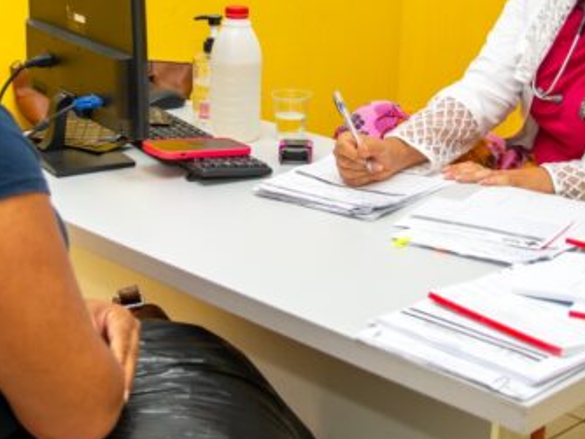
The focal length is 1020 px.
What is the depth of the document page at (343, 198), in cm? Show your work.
Edges: (256, 193), (446, 184)
Physical size ≈ 32.6 cm
Size in pixels = √((446 - 256)² + (193 - 184)²) = 190 px
Distance from the camera = focal length × physical size / size in pixels = 1020 × 32.6 / 190 = 175.0 cm
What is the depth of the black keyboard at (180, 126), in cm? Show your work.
Edges: (147, 129), (208, 134)
Physical size ≈ 12.4 cm
Size in pixels = √((208 - 147)² + (134 - 129)²) = 61 px
Distance from the camera = focal length × physical size / size in pixels = 1020 × 12.4 / 61 = 207.3 cm
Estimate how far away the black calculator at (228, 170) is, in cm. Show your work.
Edges: (185, 172), (271, 168)
Physical size ≈ 15.4 cm
Size in pixels = √((271 - 185)² + (172 - 168)²) = 86 px
Distance from the camera = focal length × physical size / size in pixels = 1020 × 15.4 / 86 = 182.7 cm
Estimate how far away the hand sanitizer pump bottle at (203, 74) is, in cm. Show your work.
Edges: (210, 13), (195, 118)
Physical size ≈ 23.9 cm
Size in pixels = √((210 - 195)² + (118 - 13)²) = 106 px
Distance from the camera = focal length × physical size / size in pixels = 1020 × 23.9 / 106 = 230.0 cm
